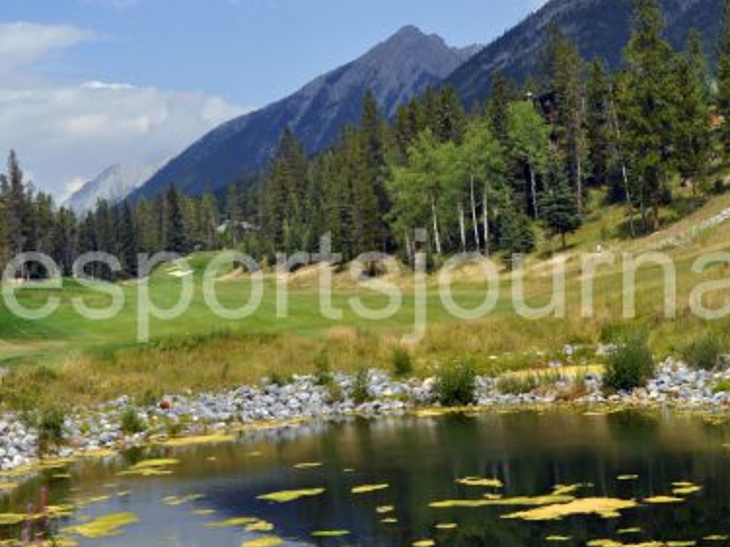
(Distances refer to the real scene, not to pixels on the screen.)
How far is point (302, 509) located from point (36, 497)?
19.3ft

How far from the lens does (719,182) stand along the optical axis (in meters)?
77.9

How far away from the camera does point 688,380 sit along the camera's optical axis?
1058 inches

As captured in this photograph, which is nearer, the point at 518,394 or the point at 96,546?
the point at 96,546

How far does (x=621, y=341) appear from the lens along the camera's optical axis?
2917 cm

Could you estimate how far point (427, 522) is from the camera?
49.2 ft

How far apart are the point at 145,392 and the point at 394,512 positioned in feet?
54.8

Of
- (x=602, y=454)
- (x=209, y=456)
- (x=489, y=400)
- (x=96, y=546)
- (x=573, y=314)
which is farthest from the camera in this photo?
(x=573, y=314)

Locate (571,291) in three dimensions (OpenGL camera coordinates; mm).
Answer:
(10156, -867, -46615)

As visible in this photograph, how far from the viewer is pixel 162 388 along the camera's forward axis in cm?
3156

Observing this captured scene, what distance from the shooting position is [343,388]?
30.9 m

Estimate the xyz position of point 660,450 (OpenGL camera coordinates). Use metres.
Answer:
(6.06, -3.63, -19.34)

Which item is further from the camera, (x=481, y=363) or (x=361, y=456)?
(x=481, y=363)

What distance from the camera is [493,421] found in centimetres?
2543

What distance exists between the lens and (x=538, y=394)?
2842 cm

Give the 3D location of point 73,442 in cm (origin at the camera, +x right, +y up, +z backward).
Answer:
(-785, -456, -2569)

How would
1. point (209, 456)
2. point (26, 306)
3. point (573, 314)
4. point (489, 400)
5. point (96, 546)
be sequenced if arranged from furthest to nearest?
point (26, 306), point (573, 314), point (489, 400), point (209, 456), point (96, 546)

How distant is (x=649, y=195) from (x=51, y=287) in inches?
1939

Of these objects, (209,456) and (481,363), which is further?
(481,363)

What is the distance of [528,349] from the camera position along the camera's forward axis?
1354 inches

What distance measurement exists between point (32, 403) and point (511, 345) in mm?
16761

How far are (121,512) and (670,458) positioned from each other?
34.2 ft

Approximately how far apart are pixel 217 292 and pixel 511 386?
111 feet
